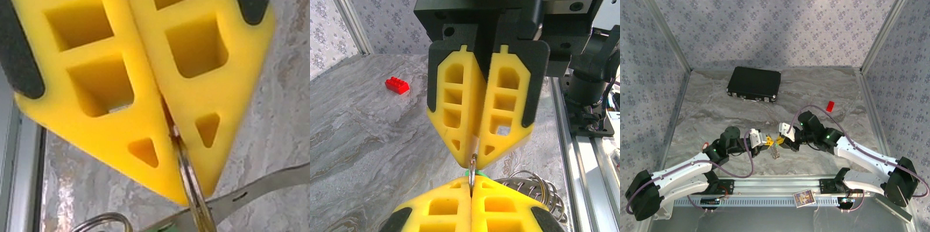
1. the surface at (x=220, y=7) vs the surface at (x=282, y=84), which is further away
The surface at (x=282, y=84)
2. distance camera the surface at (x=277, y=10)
349 mm
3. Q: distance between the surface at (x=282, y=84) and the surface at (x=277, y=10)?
70 mm
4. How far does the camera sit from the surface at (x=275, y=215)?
270 mm
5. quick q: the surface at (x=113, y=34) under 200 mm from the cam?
Yep
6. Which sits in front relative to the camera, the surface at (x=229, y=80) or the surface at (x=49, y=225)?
The surface at (x=229, y=80)
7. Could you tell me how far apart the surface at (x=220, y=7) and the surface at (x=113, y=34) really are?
23 mm
